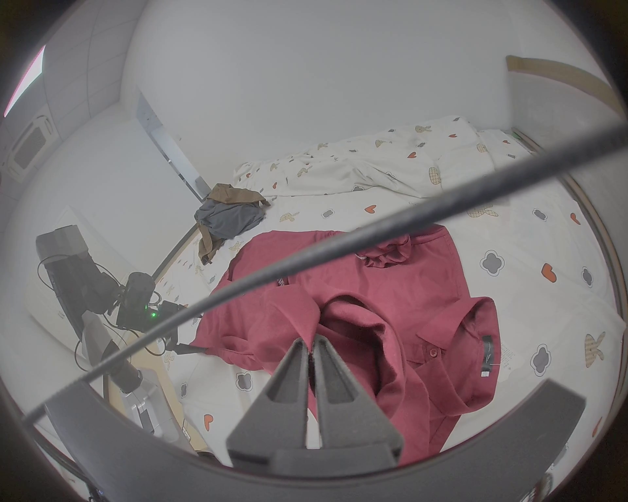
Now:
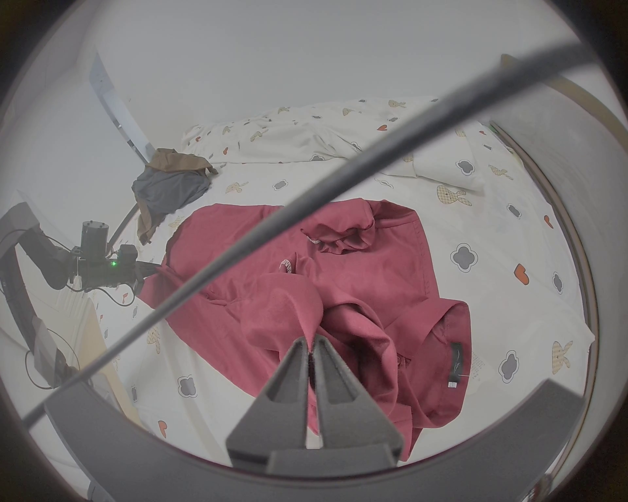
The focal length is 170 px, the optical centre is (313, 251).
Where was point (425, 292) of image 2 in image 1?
[458, 294]
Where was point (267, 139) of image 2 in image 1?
[312, 174]
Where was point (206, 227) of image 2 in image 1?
[265, 250]
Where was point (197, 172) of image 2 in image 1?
[252, 204]
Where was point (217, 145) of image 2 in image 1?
[266, 181]
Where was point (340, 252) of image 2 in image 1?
[383, 266]
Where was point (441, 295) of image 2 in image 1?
[471, 295]
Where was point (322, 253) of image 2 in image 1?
[368, 267]
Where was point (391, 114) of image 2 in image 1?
[418, 140]
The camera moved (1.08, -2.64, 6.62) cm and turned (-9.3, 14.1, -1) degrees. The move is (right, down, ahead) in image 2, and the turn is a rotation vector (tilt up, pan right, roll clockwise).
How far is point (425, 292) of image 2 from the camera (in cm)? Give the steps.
Match in image 1: (458, 294)
Lens distortion: too large to triangulate
Estimated depth ≈ 21.5 cm
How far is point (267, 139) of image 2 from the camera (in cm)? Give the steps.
Match in image 1: (312, 174)
Lens distortion: too large to triangulate
Estimated depth ≈ 55.0 cm
